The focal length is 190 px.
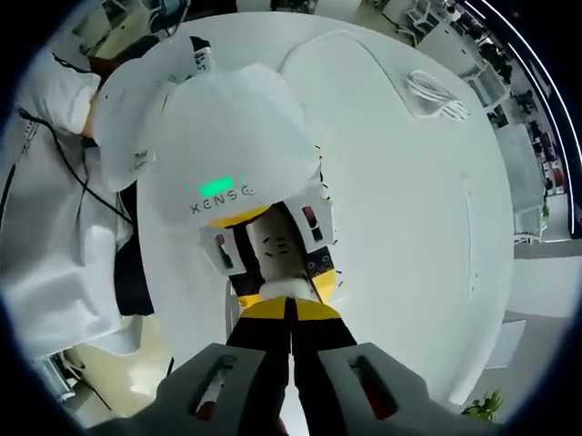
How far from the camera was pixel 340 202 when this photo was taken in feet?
0.744

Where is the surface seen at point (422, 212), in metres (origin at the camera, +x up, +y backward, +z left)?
(0.006, -0.254, -0.207)

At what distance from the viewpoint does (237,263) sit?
0.128 meters

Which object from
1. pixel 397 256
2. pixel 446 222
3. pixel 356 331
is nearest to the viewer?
pixel 356 331

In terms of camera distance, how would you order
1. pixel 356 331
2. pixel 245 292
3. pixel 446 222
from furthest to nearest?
1. pixel 446 222
2. pixel 356 331
3. pixel 245 292

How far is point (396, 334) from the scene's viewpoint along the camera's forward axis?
22.8 cm

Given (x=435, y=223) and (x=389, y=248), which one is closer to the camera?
(x=389, y=248)

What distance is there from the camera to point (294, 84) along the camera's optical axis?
0.766 feet

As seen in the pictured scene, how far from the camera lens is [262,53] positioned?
23.2cm

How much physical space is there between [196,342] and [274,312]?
0.171m

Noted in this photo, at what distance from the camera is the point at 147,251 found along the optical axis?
0.177 m

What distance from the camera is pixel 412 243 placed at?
244 millimetres

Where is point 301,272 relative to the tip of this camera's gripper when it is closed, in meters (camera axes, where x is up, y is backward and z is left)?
(0.015, -0.006, 0.004)

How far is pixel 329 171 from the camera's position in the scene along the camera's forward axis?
228 millimetres

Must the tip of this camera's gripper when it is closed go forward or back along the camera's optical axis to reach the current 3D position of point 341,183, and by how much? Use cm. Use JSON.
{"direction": "forward", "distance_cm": 10.1}

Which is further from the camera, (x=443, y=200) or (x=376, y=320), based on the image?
(x=443, y=200)

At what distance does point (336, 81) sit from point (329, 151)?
5.48 inches

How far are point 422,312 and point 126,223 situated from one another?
55.7 centimetres

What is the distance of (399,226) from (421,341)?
0.235m

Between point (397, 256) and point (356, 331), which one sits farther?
point (397, 256)

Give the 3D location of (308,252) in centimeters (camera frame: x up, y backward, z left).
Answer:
(-2.4, -12.6, -1.1)

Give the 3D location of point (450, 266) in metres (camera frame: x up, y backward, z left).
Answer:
(-0.096, -0.262, -0.301)

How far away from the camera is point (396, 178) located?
24.8cm

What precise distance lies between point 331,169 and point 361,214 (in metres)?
0.068

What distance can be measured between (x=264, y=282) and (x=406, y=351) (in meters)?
0.309

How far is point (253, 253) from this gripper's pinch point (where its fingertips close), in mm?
48

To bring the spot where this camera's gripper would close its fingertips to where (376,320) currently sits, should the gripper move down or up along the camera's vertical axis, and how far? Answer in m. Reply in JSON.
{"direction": "down", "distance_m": 0.091}
